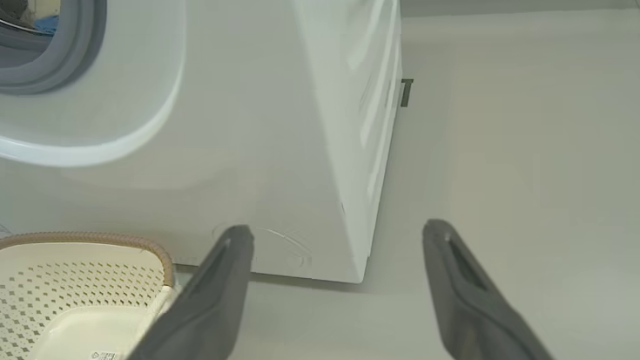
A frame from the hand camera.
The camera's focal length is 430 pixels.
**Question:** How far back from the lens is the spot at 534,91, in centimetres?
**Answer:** 69.8 centimetres

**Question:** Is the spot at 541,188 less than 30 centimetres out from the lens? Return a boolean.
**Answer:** false

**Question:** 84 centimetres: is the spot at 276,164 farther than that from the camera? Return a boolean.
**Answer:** false

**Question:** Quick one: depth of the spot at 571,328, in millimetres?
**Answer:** 446 millimetres

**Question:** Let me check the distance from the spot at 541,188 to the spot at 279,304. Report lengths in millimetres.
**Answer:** 375 millimetres

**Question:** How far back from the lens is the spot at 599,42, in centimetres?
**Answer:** 74.9 centimetres

